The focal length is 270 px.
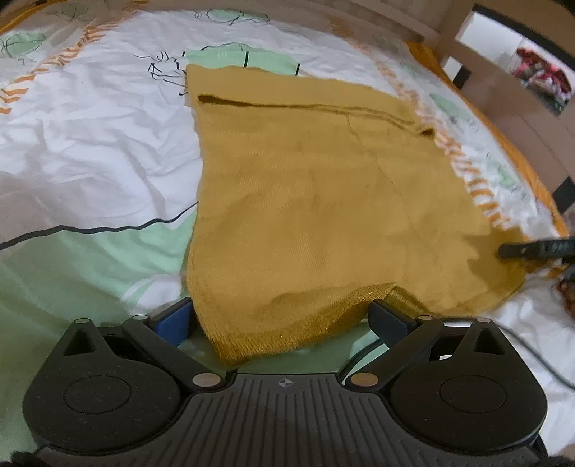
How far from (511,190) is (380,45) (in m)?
0.771

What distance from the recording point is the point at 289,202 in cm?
21.5

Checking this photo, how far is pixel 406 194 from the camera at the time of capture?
268mm

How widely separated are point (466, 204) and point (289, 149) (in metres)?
0.257

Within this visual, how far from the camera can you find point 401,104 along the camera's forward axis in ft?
1.474

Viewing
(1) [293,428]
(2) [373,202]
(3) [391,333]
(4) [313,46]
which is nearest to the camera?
(1) [293,428]

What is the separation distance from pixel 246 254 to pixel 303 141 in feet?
0.526

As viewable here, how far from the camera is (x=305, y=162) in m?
0.251

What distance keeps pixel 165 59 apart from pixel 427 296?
0.512m

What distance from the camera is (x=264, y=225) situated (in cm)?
19.3

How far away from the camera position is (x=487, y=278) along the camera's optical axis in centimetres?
21.3

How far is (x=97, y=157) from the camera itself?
0.625ft

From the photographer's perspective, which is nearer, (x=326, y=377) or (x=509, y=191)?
(x=326, y=377)

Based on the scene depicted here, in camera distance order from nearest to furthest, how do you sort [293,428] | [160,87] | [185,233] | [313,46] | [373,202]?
[293,428] < [185,233] < [373,202] < [160,87] < [313,46]

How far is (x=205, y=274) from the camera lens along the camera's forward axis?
0.490ft

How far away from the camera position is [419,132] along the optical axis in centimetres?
39.3

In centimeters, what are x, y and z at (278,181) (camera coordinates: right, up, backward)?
(-0.6, 5.2, -22.7)

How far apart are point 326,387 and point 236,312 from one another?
0.089m

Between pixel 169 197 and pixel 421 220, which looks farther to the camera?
pixel 421 220

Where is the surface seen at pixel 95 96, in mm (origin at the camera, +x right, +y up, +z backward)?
(-238, 181, -234)

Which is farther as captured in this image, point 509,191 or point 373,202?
point 509,191

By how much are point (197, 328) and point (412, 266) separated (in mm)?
168

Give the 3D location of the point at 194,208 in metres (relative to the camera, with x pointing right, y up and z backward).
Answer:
(-0.067, 0.024, -0.188)
